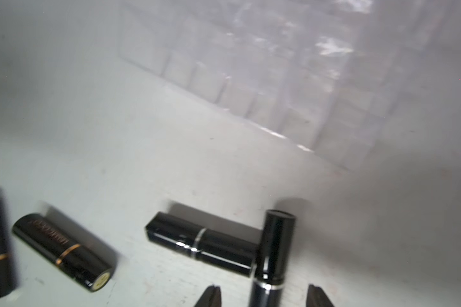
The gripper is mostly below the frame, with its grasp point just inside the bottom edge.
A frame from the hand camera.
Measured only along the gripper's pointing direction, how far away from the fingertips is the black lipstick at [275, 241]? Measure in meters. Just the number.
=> 0.038
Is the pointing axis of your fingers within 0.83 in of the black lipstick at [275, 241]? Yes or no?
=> Yes.
